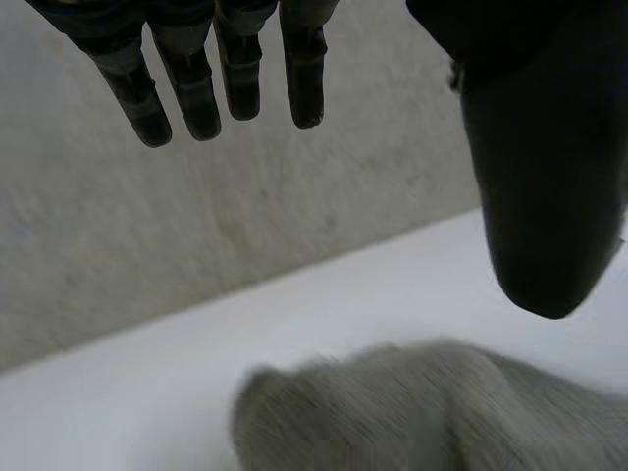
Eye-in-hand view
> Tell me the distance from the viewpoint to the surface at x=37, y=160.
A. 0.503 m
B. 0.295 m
A.
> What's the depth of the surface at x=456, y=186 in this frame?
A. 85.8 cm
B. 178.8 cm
A.
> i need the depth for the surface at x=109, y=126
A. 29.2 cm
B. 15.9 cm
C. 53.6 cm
C.
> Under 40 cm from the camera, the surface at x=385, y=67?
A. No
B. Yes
A.
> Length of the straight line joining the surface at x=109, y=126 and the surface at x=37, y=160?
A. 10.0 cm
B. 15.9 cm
A.
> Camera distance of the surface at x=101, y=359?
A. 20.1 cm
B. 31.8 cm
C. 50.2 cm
C.
